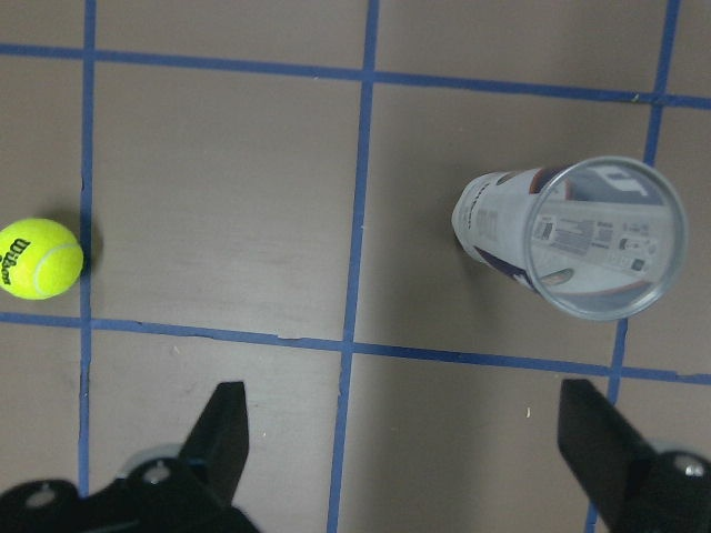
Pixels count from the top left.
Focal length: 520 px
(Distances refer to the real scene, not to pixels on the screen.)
Now find how far the spot at pixel <169, 179> is from the spot at pixel <234, 69>. Reply in plain English.
Answer: That's roughly 4.4 inches.
Now find how far the spot at pixel <496, 210> is from the spot at pixel <510, 180>. Reply in plain English.
Answer: That's roughly 1.1 inches.
Now find how far the spot at pixel <518, 386> is from the spot at pixel <602, 292>. Reply in plain English.
Answer: That's roughly 8.9 inches.
How far is the spot at pixel <602, 292> from where the picture was taken? Reply in plain English.
Answer: Maybe 10.5 inches.
Can you tell how far the spot at pixel <510, 180> is from the camera? Reply in plain English.
Answer: Roughly 13.1 inches from the viewpoint.
Which has the lower depth value, the spot at pixel <496, 210> or the spot at pixel <619, 122>? Reply in plain English.
Answer: The spot at pixel <496, 210> is closer.
